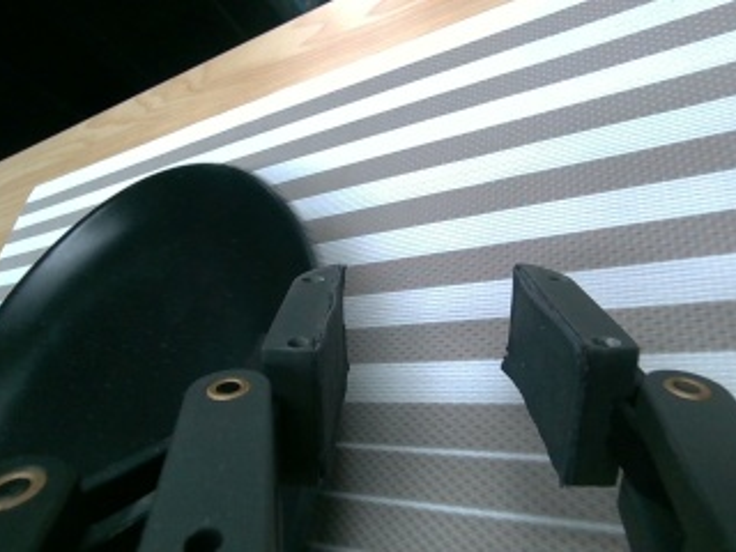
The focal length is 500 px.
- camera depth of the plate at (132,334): 8 inches.
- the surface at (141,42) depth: 46 inches.
